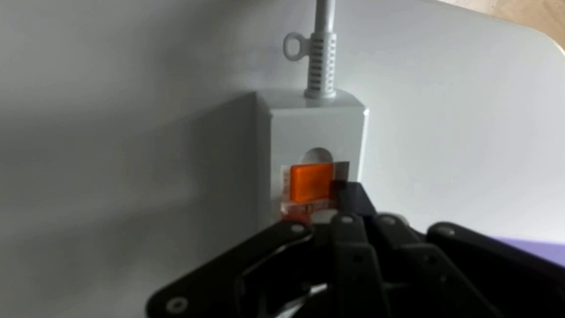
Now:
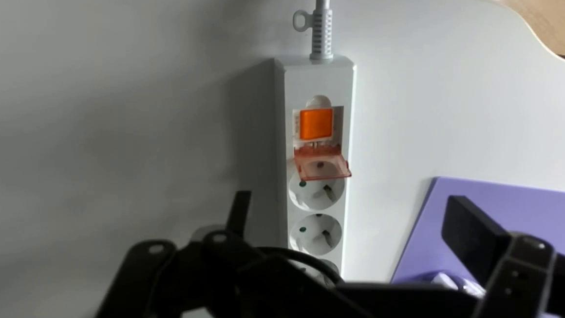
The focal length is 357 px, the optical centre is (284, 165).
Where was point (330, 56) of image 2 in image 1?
[332, 94]
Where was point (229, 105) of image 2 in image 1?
[196, 150]
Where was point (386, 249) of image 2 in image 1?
hidden
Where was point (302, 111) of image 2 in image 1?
[293, 167]
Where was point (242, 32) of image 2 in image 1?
[215, 58]
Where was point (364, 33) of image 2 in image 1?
[372, 63]
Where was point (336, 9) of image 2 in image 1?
[339, 32]
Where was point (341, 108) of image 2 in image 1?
[345, 163]
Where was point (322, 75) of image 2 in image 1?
[322, 123]
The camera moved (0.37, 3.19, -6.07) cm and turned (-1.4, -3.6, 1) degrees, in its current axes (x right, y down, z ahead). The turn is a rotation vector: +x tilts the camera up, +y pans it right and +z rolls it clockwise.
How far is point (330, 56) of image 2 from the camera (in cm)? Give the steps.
Same point in image 1: (332, 94)
Lens distortion: small
Without the rotation = (332, 94) rotated by (1.4, 3.6, -1) degrees = (354, 83)
Shift in y = 83 - 56 = 27 px
Pixels from centre = 83 - 165 = -82 px
Depth = (focal length × move down - pixels from centre × move ahead) / shift = (357 × 3.19 - (-82) × (-6.07)) / 27 = (1138.83 - 497.74) / 27 = 641.09 / 27 = 23.7 cm
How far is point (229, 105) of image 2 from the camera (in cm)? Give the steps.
Same point in image 1: (196, 150)
Lens distortion: small
Without the rotation = (196, 150) rotated by (1.4, 3.6, -1) degrees = (219, 143)
Shift in y = 143 - 105 = 38 px
Pixels from centre = 143 - 165 = -22 px
Depth = (focal length × move down - pixels from centre × move ahead) / shift = (357 × 3.19 - (-22) × (-6.07)) / 38 = (1138.83 - 133.54) / 38 = 1005.29 / 38 = 26.5 cm
